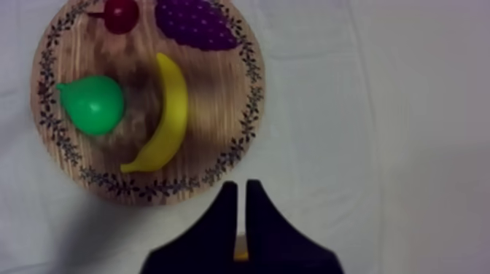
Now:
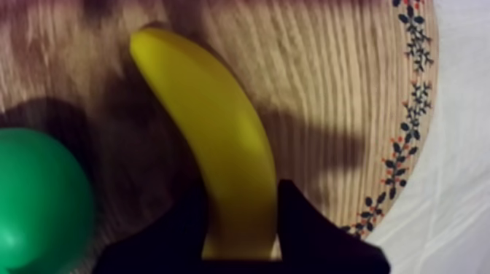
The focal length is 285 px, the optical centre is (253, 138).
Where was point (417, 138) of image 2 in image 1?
[257, 112]
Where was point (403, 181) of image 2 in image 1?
[253, 134]
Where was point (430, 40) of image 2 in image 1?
[259, 68]
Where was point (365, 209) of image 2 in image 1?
[232, 144]
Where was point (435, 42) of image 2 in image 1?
[262, 69]
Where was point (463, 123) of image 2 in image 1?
[299, 116]
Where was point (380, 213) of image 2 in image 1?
[242, 149]
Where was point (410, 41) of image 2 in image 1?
[248, 69]
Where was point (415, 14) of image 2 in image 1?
[251, 58]
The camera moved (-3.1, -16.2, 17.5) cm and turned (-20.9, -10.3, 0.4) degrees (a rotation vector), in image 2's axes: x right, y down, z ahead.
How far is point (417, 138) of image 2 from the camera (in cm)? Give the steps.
Match in image 1: (257, 112)
Lens distortion: too large to triangulate
Estimated depth ≈ 15.1 cm
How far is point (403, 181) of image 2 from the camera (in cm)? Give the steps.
Match in image 1: (253, 134)
Lens distortion: too large to triangulate
Estimated depth ≈ 15.9 cm
